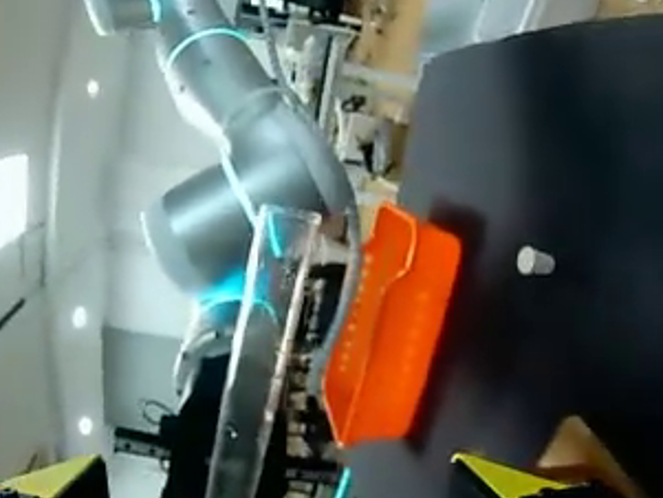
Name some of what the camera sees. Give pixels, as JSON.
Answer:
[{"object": "tube", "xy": [256, 369]}]

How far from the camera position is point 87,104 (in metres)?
3.86

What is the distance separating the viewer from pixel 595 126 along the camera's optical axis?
319 millimetres

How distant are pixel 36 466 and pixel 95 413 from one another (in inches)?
77.81

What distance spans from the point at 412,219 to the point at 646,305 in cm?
28.4

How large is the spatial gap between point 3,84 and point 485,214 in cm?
316.2

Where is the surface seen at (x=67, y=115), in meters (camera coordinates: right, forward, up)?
(-2.195, 3.413, 1.191)

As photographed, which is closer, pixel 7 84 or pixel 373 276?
pixel 373 276

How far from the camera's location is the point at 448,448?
465 millimetres

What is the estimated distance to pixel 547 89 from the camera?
386 mm

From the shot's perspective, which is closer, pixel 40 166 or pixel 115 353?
pixel 40 166

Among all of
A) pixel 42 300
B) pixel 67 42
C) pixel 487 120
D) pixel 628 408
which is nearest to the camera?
pixel 628 408

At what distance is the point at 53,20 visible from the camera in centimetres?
290.4

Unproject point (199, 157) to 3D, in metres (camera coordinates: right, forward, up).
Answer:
(-1.461, 5.060, 1.048)

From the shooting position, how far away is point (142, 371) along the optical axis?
5.62 metres

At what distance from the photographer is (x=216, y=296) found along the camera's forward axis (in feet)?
1.33

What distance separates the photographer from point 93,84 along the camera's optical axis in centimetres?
393.9

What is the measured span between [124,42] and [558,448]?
561.7 centimetres
